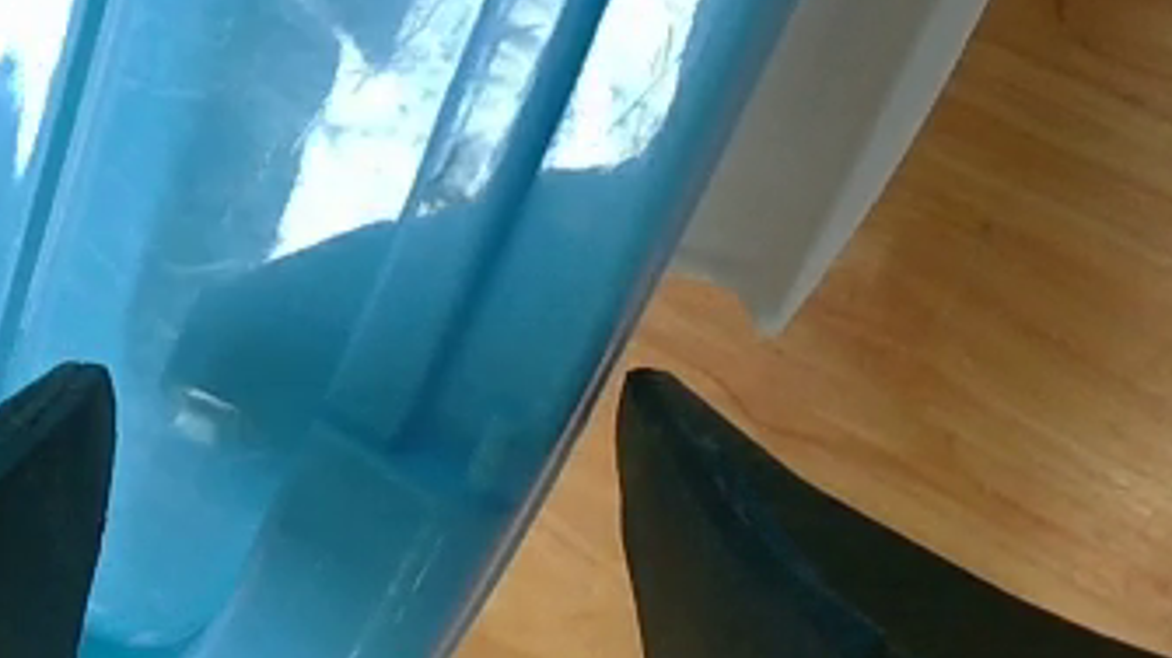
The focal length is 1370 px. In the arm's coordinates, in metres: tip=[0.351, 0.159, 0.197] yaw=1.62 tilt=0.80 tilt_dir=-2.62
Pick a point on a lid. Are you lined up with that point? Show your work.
Lid: at (285, 12)
Spot straight below the gripper: (361, 401)
Offset right in the image ≈ -0.007 m
Offset up in the image ≈ 0.042 m
Image right, in the arm's axes = (cos(yaw), sin(yaw)) = (cos(1.62), sin(1.62)) = (-0.049, 0.999)
Image up, in the arm's axes = (-sin(yaw), cos(yaw)) = (-0.999, -0.049)
Move = offset right × image right + offset up × image up = -0.007 × (-0.049, 0.999) + 0.042 × (-0.999, -0.049) = (-0.042, -0.009) m
Goal = tip + move = (0.351, 0.159) + (-0.042, -0.009) = (0.309, 0.150) m
Distance to move = √((-0.042)² + (-0.009)²) = 0.043 m
Lined up (within 0.02 m)? 0.043 ≥ 0.02, so no
